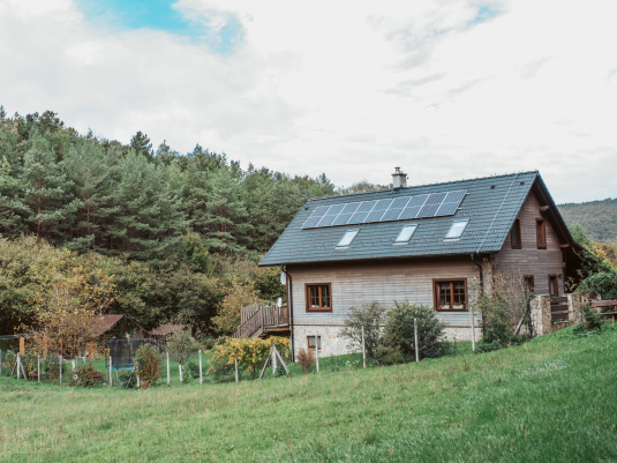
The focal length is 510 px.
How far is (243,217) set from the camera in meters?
54.1

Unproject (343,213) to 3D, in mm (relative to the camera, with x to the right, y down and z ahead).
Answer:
(1744, -934, 25805)

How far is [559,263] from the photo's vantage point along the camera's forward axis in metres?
25.2

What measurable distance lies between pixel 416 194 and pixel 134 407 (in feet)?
55.3

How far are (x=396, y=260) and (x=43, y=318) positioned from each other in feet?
52.9

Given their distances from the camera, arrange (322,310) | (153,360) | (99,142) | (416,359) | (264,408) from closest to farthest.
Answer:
(264,408), (416,359), (153,360), (322,310), (99,142)

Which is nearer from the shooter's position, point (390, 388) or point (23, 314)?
point (390, 388)

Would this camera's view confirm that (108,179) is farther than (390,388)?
Yes

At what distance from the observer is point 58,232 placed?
111 feet

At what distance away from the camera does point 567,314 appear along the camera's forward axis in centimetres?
1879

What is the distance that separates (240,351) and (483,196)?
1231cm

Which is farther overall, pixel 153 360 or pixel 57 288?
pixel 57 288

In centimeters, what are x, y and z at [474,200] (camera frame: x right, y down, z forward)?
(715, -134, 2213)

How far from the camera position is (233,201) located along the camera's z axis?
51.3m

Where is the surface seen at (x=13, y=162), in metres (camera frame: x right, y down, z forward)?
(-21.39, -5.01, 36.29)

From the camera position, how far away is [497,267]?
65.8 feet

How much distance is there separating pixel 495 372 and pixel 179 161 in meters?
64.0

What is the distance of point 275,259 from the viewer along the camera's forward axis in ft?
80.9

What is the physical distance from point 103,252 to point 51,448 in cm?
3052

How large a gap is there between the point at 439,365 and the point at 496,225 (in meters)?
8.98

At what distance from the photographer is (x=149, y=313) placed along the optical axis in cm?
3541

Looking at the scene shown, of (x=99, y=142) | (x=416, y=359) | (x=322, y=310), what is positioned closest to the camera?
(x=416, y=359)

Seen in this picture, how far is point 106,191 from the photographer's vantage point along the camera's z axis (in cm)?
3712
